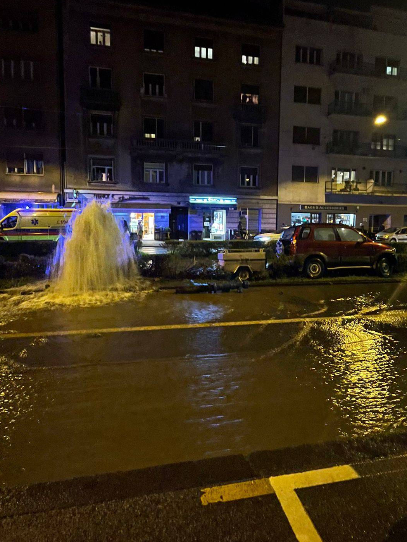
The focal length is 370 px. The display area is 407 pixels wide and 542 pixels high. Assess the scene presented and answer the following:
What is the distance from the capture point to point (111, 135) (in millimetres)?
29146

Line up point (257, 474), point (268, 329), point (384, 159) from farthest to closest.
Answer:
point (384, 159) → point (268, 329) → point (257, 474)

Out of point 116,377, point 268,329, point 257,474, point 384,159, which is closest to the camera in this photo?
point 257,474

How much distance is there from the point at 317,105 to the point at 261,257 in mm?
25699

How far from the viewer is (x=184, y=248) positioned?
14.6 metres

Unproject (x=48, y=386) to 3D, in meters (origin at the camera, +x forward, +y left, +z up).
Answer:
(5.00, 1.98, -1.47)

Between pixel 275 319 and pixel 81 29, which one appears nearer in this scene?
pixel 275 319

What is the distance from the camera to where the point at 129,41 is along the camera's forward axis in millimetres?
28528

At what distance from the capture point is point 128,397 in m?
4.64

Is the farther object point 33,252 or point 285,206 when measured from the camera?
point 285,206

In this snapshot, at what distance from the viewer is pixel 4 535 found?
2673 mm

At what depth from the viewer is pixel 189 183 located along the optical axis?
30.6 meters

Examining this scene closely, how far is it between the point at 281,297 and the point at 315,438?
21.7 feet

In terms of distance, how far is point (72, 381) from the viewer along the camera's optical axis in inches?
202

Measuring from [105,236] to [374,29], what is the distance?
3550cm

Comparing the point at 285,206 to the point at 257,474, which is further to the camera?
the point at 285,206

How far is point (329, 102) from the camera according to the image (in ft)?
104

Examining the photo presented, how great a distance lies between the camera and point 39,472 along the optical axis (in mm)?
3339

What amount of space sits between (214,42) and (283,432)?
33.2m

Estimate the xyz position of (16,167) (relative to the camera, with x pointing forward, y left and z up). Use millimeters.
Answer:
(28298, 13964, 7799)

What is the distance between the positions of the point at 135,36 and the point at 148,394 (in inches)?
1236

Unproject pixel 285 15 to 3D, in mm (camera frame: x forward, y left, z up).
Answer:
(30332, -7078, 22023)

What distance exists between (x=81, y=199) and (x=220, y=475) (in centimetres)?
2744
